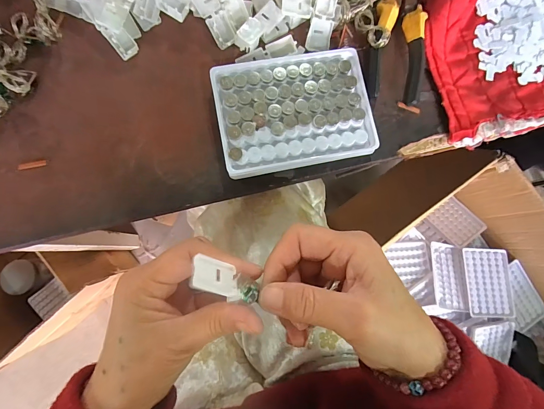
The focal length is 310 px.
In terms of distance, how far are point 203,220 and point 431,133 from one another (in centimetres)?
25.0

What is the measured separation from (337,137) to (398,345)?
6.47 inches

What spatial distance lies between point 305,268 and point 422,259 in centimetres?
50.4

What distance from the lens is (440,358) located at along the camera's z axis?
18.0 cm

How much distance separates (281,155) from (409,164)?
1.530 feet

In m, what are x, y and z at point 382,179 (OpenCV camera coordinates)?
(0.244, -0.056, 0.678)

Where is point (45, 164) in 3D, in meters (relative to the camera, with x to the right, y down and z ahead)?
(-0.193, -0.034, 0.263)

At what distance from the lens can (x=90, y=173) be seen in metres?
0.262

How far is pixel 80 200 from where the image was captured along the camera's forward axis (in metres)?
0.257

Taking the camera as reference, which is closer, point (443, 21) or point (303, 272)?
point (303, 272)

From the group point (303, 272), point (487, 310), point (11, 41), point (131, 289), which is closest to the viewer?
point (131, 289)

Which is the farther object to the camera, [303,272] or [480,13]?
[480,13]

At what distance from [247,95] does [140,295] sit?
175 millimetres

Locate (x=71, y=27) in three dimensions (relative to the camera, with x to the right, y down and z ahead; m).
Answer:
(-0.179, -0.158, 0.275)

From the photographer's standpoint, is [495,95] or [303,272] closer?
[303,272]

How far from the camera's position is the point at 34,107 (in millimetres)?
268

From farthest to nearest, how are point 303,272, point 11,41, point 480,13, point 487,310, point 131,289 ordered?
point 487,310
point 480,13
point 11,41
point 303,272
point 131,289

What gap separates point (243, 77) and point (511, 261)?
66.9cm

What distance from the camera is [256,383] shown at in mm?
353

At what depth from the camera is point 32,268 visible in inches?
31.75

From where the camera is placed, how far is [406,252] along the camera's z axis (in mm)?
620

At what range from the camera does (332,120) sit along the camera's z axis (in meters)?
0.260

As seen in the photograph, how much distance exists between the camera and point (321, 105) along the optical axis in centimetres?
26.2
